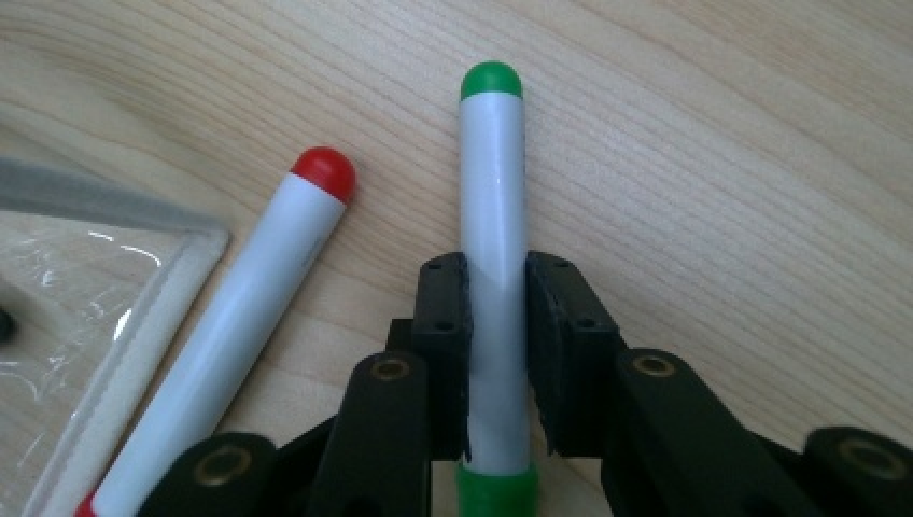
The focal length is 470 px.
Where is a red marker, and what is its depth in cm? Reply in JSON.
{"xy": [231, 332], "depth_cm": 10.0}
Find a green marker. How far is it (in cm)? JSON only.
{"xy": [494, 268], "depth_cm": 8.5}
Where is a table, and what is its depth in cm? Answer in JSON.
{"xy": [698, 162], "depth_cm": 11.3}
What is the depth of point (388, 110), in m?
0.118
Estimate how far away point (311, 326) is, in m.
0.113
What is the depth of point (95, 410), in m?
0.107
